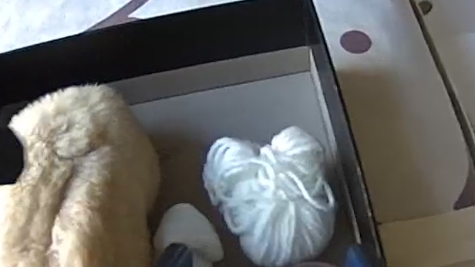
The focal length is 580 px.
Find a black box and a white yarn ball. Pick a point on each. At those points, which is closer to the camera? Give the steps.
Black box: pixel (244, 69), depth ≈ 33.2 cm
White yarn ball: pixel (273, 194), depth ≈ 26.3 cm
Comparison: 26.3 < 33.2
Closer: white yarn ball
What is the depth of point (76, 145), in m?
0.253
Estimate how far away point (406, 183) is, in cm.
31.3
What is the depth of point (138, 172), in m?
0.269
